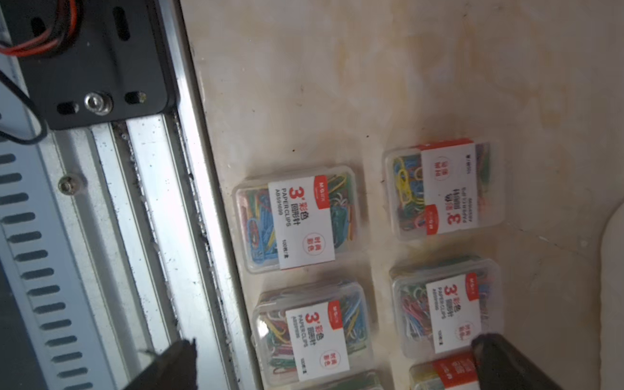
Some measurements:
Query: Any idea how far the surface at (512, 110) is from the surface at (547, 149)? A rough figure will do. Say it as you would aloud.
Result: Thirty-seven millimetres
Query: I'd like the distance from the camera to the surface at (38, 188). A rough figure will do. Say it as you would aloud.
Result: One hundred ninety-eight millimetres
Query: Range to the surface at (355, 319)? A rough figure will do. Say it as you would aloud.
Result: Two hundred four millimetres
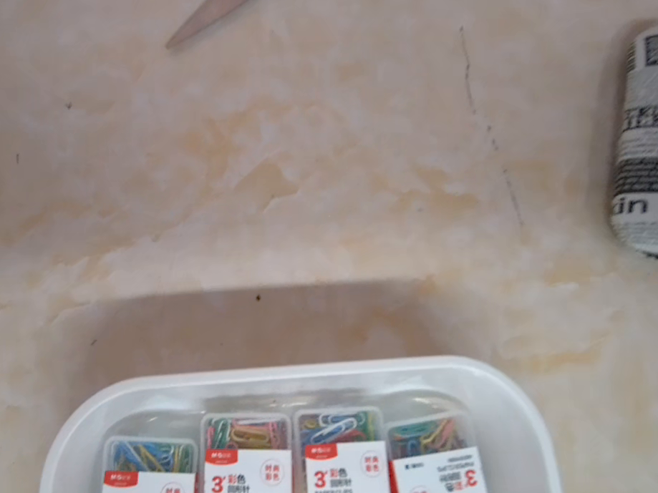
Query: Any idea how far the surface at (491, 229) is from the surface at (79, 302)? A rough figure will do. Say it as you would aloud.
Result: Two hundred seventy-three millimetres
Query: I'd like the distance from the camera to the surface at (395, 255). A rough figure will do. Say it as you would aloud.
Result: Three hundred thirty millimetres
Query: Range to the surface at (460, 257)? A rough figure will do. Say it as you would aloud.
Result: Three hundred thirty-eight millimetres
